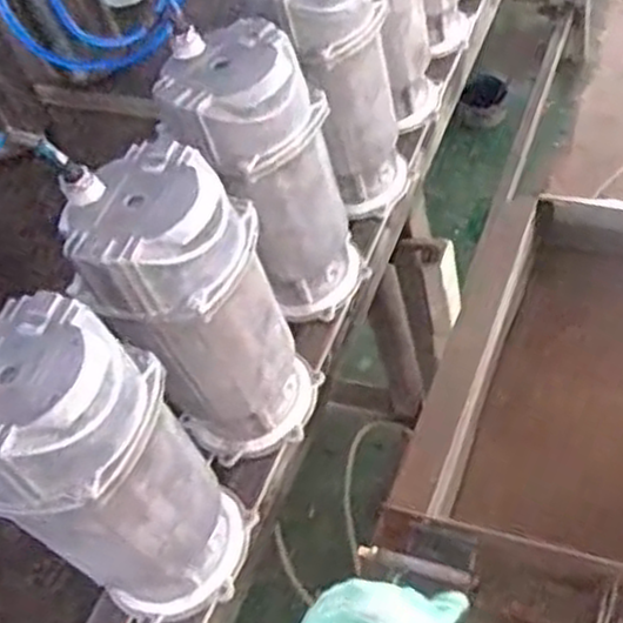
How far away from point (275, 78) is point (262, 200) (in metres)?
0.113

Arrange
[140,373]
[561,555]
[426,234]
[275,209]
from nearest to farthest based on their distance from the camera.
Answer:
[140,373], [561,555], [275,209], [426,234]

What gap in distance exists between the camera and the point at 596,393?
97.6 cm

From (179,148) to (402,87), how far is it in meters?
0.438

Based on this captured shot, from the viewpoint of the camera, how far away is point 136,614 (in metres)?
0.778

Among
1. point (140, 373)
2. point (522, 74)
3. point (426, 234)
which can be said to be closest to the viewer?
point (140, 373)

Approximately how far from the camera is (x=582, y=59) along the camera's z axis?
88.49 inches

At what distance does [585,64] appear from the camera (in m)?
2.268

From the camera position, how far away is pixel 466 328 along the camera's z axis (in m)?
0.891

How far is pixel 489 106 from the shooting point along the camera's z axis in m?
2.222

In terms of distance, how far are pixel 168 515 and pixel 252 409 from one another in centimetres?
15.1

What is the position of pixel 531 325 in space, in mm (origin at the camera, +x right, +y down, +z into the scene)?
(263, 16, 984)

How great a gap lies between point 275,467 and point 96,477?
0.279m

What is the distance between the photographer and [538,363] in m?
0.983

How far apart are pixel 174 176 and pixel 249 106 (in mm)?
110

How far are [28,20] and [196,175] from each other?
25.41 inches

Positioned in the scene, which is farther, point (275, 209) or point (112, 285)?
point (275, 209)

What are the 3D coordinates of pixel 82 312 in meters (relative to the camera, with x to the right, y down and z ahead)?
(-0.147, -0.001, 0.600)

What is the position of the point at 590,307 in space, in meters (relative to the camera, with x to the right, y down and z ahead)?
(0.335, -0.005, 0.978)

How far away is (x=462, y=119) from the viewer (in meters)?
2.197

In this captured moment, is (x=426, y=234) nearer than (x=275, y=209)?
No

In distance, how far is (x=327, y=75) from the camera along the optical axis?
0.832m

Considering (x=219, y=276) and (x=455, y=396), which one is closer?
(x=219, y=276)
